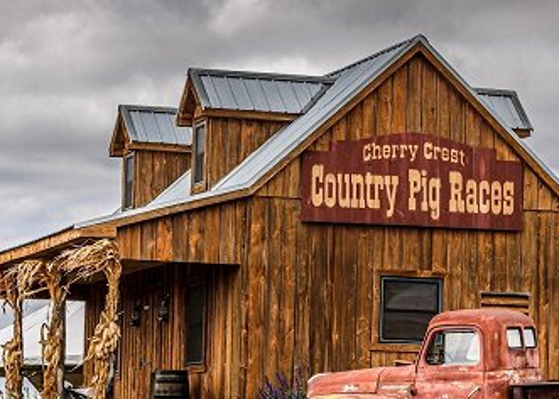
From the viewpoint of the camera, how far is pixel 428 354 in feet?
68.7

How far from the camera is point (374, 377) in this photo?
2150 centimetres

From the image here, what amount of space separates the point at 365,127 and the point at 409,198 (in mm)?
1474

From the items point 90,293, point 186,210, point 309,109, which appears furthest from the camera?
point 90,293

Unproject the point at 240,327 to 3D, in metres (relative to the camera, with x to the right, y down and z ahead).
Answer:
(-0.66, 2.16, 26.97)

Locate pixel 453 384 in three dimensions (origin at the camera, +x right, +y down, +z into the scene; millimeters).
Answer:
(2256, 2396, 20585)

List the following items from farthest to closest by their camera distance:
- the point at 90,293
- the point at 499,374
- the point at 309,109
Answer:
the point at 90,293 → the point at 309,109 → the point at 499,374

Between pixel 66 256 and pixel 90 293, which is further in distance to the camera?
pixel 90 293

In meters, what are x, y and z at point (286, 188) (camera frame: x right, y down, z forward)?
(0.12, -0.19, 27.45)

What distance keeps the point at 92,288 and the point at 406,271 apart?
11413 millimetres

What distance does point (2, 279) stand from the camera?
30.3 m

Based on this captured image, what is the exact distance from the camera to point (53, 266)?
87.9 ft

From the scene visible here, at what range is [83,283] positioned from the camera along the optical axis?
120 ft

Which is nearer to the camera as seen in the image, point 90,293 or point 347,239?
point 347,239

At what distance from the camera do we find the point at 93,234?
83.0 ft

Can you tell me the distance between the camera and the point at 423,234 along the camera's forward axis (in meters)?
28.3

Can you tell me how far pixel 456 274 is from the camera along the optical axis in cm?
2835

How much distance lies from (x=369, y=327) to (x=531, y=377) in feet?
22.2

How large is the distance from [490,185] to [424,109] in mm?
1809

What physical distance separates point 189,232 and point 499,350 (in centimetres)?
740

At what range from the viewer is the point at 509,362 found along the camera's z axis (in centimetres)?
2068

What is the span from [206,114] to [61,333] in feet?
19.3

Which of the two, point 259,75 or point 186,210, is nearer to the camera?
point 186,210
